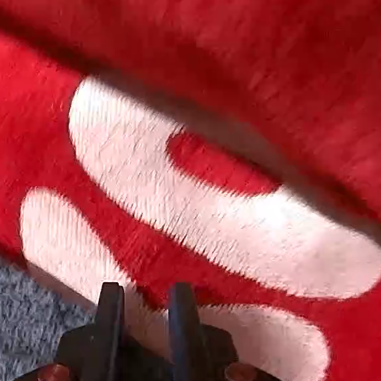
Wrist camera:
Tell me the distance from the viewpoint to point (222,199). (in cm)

It's 15.5 cm away.

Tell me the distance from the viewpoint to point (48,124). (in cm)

I'd estimate 16.0 cm.

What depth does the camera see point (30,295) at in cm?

13.8 cm from the camera.

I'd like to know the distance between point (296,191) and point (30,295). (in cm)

Estimated: 10.6 cm.

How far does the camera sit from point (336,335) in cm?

About 14.5 cm.

